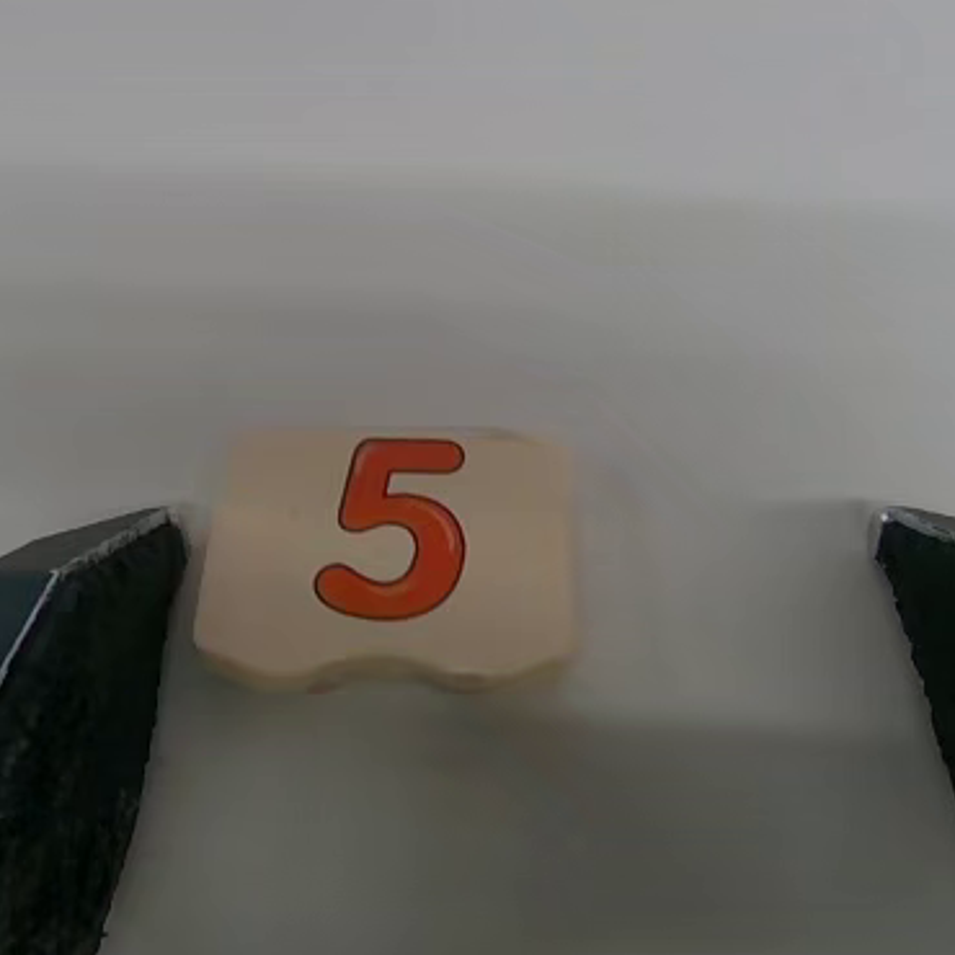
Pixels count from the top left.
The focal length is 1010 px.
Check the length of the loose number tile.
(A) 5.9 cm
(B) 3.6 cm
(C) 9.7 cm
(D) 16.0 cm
(B) 3.6 cm
